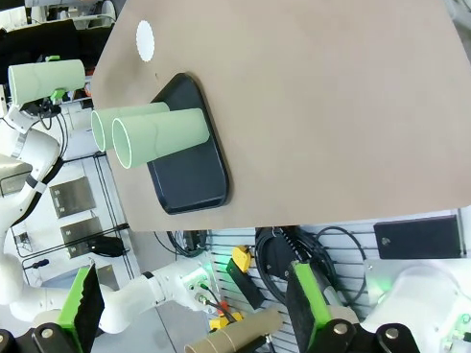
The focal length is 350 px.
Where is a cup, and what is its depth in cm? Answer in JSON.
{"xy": [143, 138], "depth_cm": 54.6}
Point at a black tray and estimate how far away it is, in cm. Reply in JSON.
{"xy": [190, 177], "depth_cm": 73.2}
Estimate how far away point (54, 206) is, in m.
4.16
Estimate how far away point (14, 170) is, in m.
4.03
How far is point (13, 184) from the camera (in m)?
4.01
